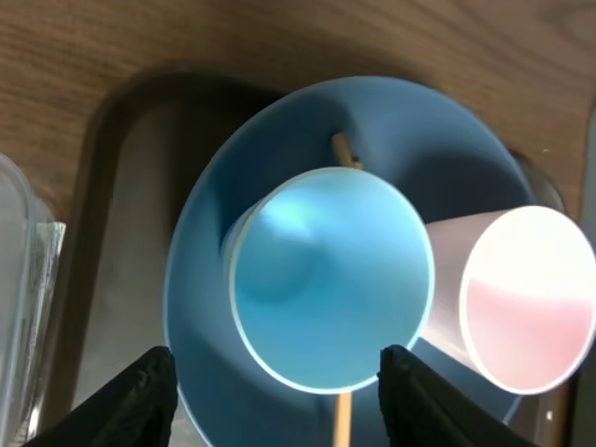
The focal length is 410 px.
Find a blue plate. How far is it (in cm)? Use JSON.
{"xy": [199, 279], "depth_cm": 19.2}
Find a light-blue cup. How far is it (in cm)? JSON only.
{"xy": [327, 273], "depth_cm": 20.9}
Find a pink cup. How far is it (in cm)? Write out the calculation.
Position in the image: (524, 298)
Edge pixels: (509, 391), (516, 209)
Apparent size = sqrt((516 - 509)^2 + (391 - 209)^2) = 182 px
Real size: about 7.4 cm
Depth = focal length * real size / apparent size = 410 * 7.4 / 182 = 16.7 cm
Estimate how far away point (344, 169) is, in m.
0.138
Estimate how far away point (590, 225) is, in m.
0.285
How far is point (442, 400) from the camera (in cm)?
6.6
